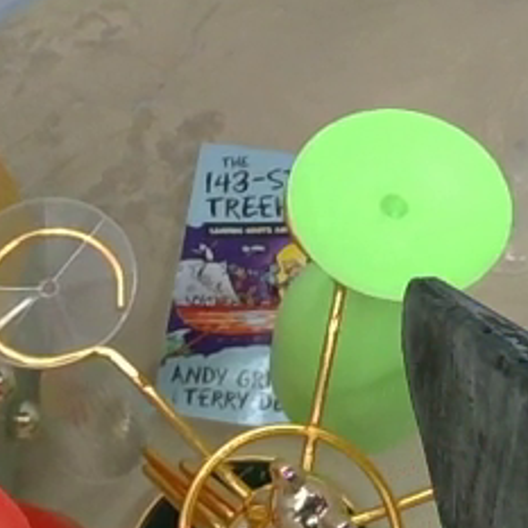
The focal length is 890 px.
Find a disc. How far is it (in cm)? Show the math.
Location: (397, 200)
Endpoints: (288, 205), (511, 205)
Size in the image = 511 − 288 = 223 px
Actual size ≈ 7.5 cm
Distance from the camera = focal length × actual size ÷ size in the image = 890 × 7.5 ÷ 223 = 29.9 cm
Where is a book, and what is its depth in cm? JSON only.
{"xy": [243, 257], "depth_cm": 60.0}
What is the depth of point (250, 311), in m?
0.580
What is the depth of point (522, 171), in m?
0.653
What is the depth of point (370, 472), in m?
0.270
